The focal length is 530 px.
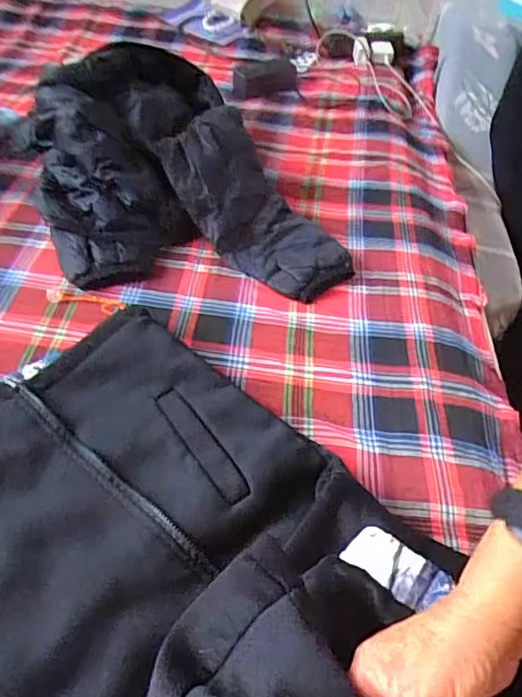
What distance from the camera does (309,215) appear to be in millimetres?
773

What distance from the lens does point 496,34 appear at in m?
1.08

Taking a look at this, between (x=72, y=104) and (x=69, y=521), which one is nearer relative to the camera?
(x=69, y=521)

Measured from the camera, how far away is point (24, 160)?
0.78 m

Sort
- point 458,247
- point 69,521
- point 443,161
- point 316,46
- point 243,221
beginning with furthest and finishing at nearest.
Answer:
1. point 316,46
2. point 443,161
3. point 458,247
4. point 243,221
5. point 69,521

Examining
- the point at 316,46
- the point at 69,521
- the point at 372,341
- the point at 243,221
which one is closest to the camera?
the point at 69,521

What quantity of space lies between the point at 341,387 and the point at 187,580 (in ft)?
0.86

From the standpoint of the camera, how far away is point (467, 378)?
59.1 cm

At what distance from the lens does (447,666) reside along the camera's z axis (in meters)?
0.28

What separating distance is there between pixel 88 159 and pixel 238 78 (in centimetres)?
53.0

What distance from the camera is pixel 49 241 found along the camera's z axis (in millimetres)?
685

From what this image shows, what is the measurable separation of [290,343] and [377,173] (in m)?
0.41

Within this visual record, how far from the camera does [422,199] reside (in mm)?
838

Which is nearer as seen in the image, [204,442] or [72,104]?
[204,442]

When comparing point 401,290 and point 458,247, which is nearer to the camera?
point 401,290

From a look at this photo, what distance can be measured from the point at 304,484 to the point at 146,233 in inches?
15.45

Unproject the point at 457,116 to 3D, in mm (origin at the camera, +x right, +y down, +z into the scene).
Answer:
(400, -472, 1073)

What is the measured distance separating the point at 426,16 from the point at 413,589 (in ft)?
3.99

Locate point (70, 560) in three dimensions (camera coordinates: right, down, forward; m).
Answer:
(-0.151, 0.168, 0.417)

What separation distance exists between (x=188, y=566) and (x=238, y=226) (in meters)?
0.44

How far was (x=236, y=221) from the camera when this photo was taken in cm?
70.3

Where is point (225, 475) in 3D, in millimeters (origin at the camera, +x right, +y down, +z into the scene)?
(-32, 113, 469)

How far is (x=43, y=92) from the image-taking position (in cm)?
65.5
